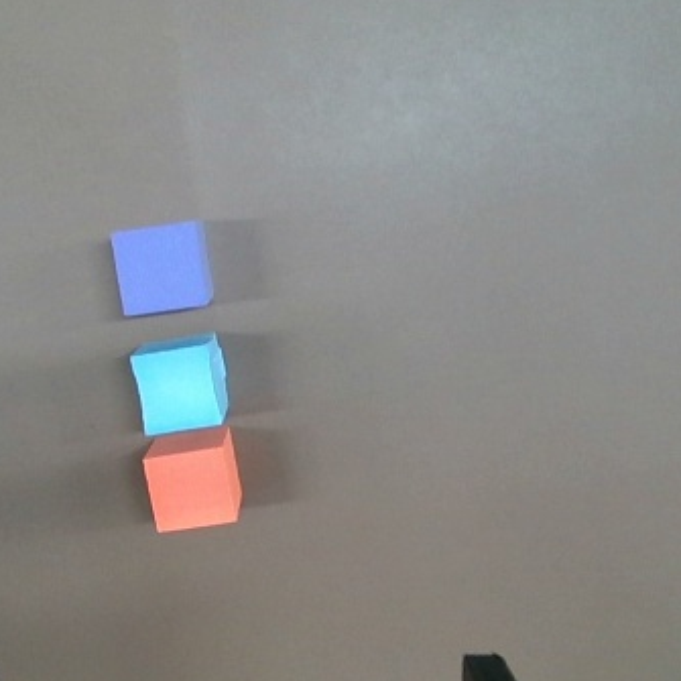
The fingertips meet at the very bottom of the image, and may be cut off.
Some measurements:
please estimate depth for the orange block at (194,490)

Along the camera's viewing axis, the orange block at (194,490) is 592 millimetres out.

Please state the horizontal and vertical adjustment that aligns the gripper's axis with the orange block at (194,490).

In the gripper frame, pointing the fingers straight at the orange block at (194,490) calls for a shift of 52 millimetres left and 71 millimetres down.

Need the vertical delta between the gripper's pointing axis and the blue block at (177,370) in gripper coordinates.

To line the gripper up with the blue block at (177,370) in its own frame, it must move 20 millimetres up.

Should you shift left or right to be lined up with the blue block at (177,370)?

To line up with the blue block at (177,370), the gripper must shift left.

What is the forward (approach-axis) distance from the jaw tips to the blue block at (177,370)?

Along where the gripper points, the separation between its tips and the blue block at (177,370) is 427 millimetres.

